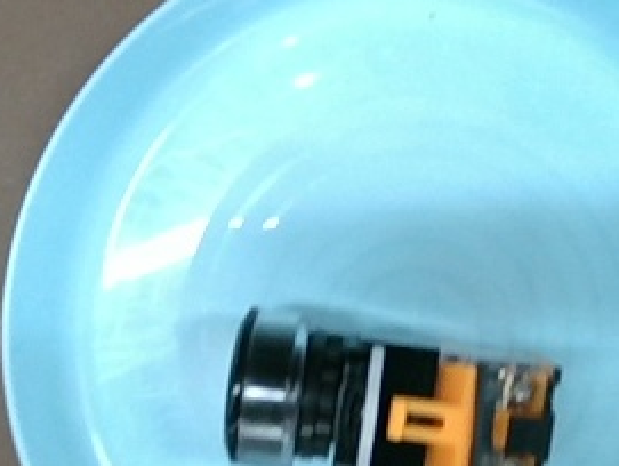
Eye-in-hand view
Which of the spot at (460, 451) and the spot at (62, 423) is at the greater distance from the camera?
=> I think the spot at (62, 423).
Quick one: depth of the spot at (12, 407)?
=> It's about 0.19 m away.
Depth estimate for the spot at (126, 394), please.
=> Its depth is about 0.21 m.
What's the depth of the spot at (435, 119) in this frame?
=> Close to 0.21 m.
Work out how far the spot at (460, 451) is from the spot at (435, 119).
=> Roughly 0.08 m.
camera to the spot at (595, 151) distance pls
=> Looks like 0.21 m.
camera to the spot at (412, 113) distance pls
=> Approximately 0.21 m.
